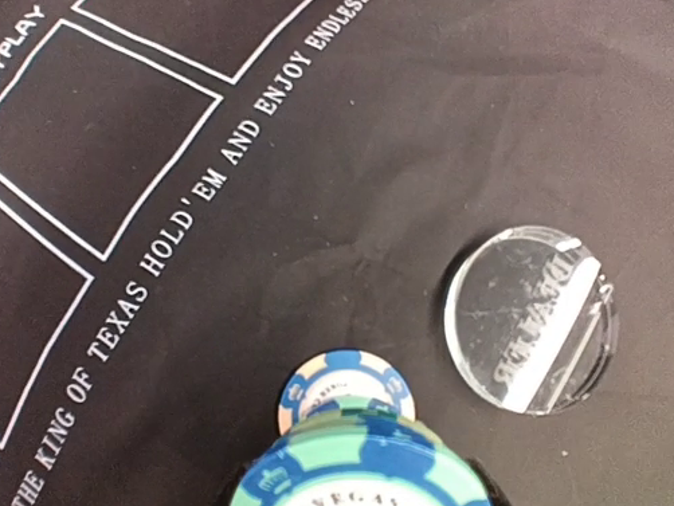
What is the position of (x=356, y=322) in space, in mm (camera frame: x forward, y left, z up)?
(137, -6, -21)

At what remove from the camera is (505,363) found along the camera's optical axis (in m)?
0.130

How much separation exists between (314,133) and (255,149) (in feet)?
0.068

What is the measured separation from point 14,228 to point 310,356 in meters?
0.116

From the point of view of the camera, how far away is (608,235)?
14.8 centimetres

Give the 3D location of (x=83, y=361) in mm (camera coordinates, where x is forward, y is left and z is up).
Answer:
(128, 81, -34)

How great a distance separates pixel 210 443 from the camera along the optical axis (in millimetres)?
125

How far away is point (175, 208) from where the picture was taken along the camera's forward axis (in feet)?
0.469

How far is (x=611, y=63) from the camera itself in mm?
170

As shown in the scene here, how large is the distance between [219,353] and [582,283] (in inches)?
4.65

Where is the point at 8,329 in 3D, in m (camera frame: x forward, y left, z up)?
(0.129, 0.113, -0.026)

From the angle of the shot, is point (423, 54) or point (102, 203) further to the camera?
point (423, 54)

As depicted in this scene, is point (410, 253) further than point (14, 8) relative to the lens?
No

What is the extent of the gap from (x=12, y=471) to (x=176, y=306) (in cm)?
8.5

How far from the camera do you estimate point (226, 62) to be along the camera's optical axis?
0.158 metres

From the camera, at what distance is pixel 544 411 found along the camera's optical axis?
12.6 cm

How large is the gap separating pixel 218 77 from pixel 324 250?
0.077 meters

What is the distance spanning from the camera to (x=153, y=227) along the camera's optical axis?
0.141 m

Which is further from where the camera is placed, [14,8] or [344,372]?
[14,8]

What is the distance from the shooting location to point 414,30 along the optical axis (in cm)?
16.7

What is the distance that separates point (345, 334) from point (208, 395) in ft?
0.148
